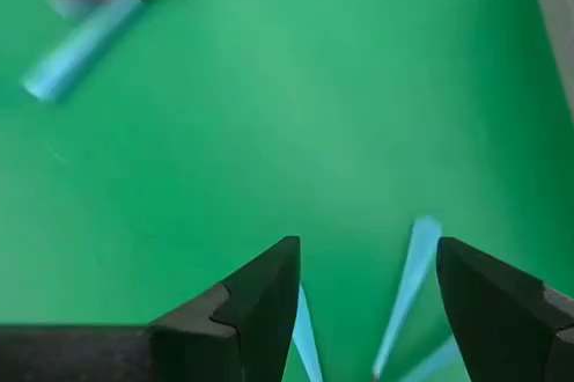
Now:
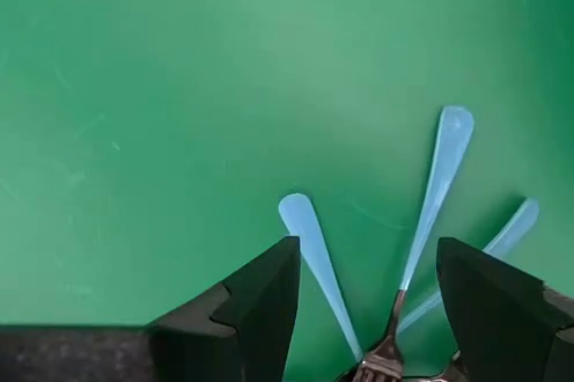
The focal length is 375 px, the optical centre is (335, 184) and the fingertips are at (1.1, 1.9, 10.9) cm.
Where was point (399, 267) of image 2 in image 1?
[374, 352]
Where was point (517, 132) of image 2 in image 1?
[477, 238]
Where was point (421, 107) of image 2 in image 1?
[400, 210]
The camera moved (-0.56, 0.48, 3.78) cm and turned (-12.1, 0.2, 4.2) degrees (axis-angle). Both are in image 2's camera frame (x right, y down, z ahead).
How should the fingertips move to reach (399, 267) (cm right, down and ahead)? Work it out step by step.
Match in image 1: (374, 352)
Lens distortion: small
Corrected for the turn = (374, 352) rotated by (12.1, -0.2, -4.2) degrees = (379, 261)
Shift in x = 379 - 399 = -20 px
Pixels from centre = 379 - 335 = 44 px
Depth = (focal length * move right - pixels from centre * move ahead) / shift = (375 * (-0.56) - 44 * 3.78) / (-20) = (-210 - 166.32) / (-20) = -376.32 / (-20) = 18.8 cm
Right of the camera = (x - centre x) * depth / focal length = (399 - 335) * 18.8 / 375 = 3.2 cm
Down from the camera = (y - centre y) * depth / focal length = (267 - 184) * 18.8 / 375 = 4.2 cm
From the fingertips = (right, down, depth) - fingertips = (3.2, 4.2, 18.8) - (1.1, 1.9, 10.9) = (2.1, 2.3, 7.9) cm
Between the fingers? no
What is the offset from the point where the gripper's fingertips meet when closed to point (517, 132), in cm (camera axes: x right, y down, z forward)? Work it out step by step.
Match in image 1: (477, 238)
Lens distortion: small
Corrected for the turn = (477, 238) rotated by (12.1, -0.2, -4.2) degrees = (475, 148)
Shift in x = 475 - 517 = -42 px
Pixels from centre = 475 - 335 = 140 px
Depth = (focal length * move right - pixels from centre * move ahead) / shift = (375 * (-0.56) - 140 * 3.78) / (-42) = (-210 - 529.2) / (-42) = -739.2 / (-42) = 17.6 cm
Right of the camera = (x - centre x) * depth / focal length = (517 - 335) * 17.6 / 375 = 8.5 cm
Down from the camera = (y - centre y) * depth / focal length = (132 - 184) * 17.6 / 375 = -2.4 cm
From the fingertips = (right, down, depth) - fingertips = (8.5, -2.4, 17.6) - (1.1, 1.9, 10.9) = (7.4, -4.3, 6.7) cm
Between the fingers? no
